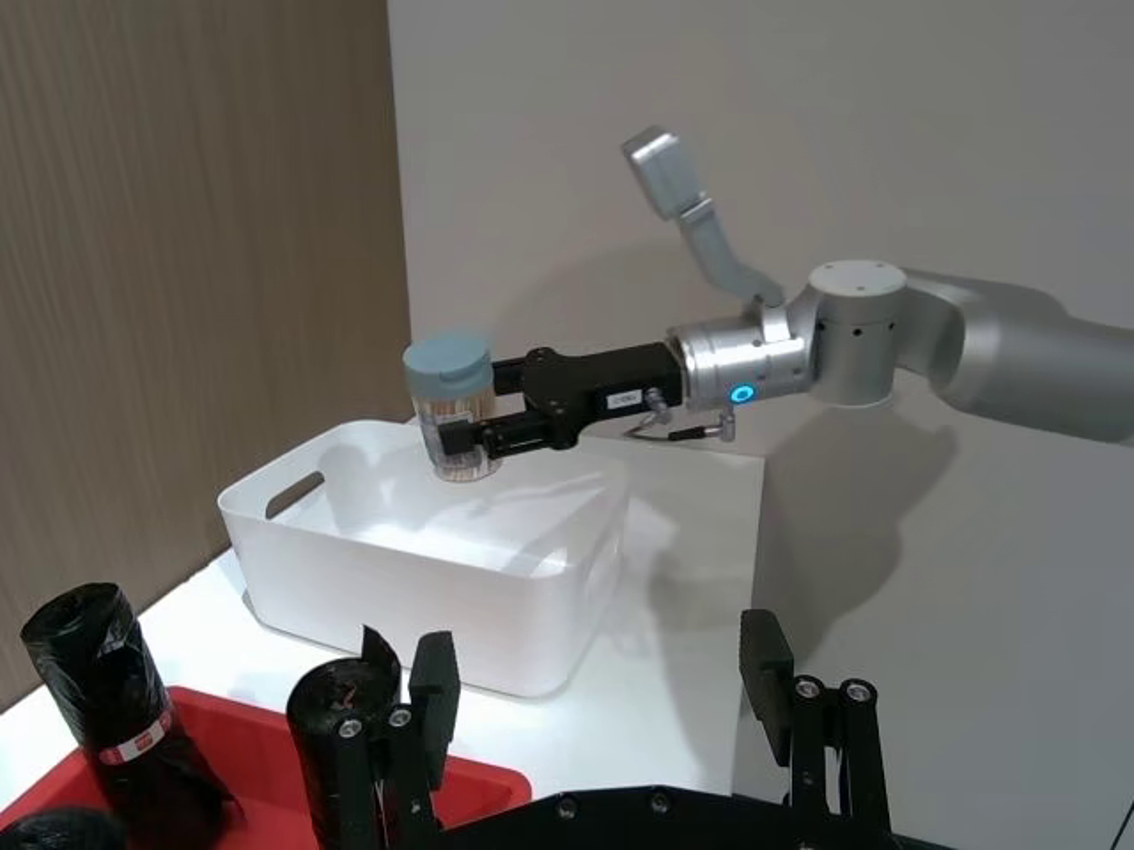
Question: Planning a pinch grasp: is the pale grey-blue lid narrower than the 20 mm finger gap?
Answer: no

Question: Please compute the straight-line distance between the black roll at 84,641 and the pale grey-blue lid at 450,363.
Answer: 221 mm

Question: Would you say the pale grey-blue lid or the black roll at 84,641 is farther from the camera?
Answer: the pale grey-blue lid

